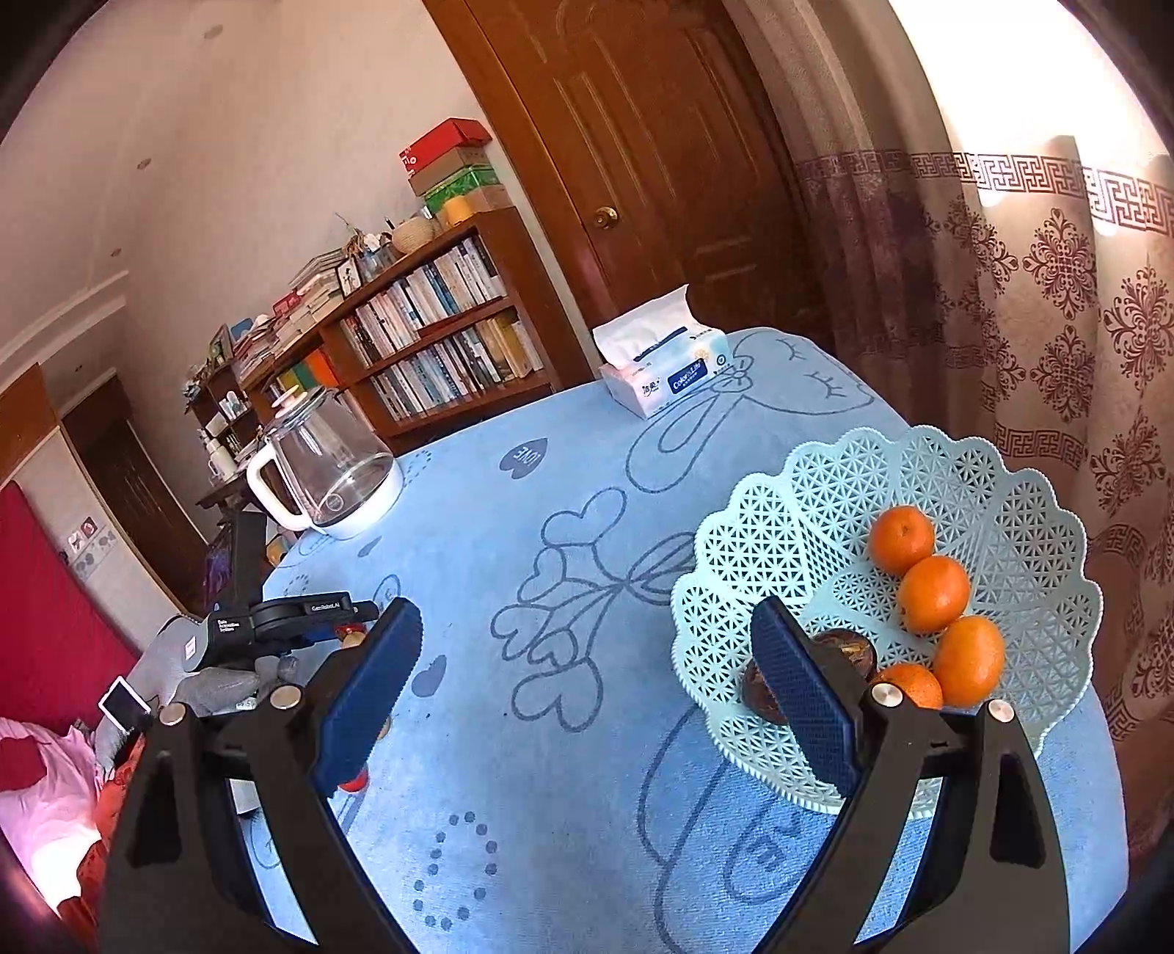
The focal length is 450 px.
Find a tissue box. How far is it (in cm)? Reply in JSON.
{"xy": [682, 362], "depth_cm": 45.7}
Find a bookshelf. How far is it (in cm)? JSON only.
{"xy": [527, 296], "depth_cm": 124.9}
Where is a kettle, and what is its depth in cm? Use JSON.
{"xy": [344, 478], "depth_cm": 53.2}
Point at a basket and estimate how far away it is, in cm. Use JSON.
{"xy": [789, 534], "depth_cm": 24.5}
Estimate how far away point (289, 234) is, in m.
1.420
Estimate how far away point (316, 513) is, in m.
0.542
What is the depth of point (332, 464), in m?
0.527
